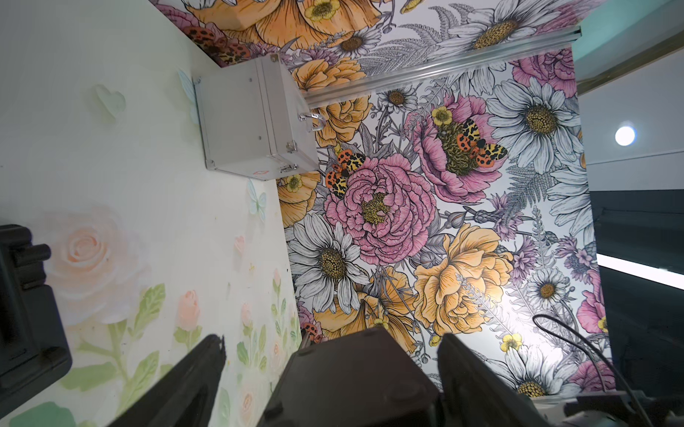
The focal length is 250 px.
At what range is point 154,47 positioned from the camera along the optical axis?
348 millimetres

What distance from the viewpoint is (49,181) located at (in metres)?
0.204

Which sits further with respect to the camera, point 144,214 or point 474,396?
point 144,214

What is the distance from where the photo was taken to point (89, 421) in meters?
0.209

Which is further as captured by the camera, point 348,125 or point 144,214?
point 348,125

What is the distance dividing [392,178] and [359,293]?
0.383 m

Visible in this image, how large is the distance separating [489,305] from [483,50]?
748mm

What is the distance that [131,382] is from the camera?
9.80 inches

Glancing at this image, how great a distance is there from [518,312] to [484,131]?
55.8 cm

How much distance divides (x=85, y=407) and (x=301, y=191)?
2.246ft

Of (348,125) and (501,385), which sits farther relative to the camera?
(348,125)

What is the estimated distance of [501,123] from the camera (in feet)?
2.605

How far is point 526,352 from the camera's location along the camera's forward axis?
84.4cm

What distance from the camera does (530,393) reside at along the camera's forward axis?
0.853 metres

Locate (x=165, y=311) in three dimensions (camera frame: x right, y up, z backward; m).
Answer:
(-0.217, -0.112, -0.299)

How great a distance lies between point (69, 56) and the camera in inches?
9.19

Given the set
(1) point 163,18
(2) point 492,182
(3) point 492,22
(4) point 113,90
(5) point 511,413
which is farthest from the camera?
(2) point 492,182

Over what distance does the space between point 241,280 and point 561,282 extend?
37.65 inches

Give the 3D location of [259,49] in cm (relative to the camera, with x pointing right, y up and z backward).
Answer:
(-18.1, 33.4, -52.8)

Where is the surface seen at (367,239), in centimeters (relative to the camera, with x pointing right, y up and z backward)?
(8.4, -8.2, -84.8)

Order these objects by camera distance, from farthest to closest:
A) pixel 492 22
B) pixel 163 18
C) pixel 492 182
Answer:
pixel 492 182 → pixel 492 22 → pixel 163 18

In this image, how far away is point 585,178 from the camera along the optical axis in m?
0.791

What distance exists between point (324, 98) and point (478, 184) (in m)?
0.557
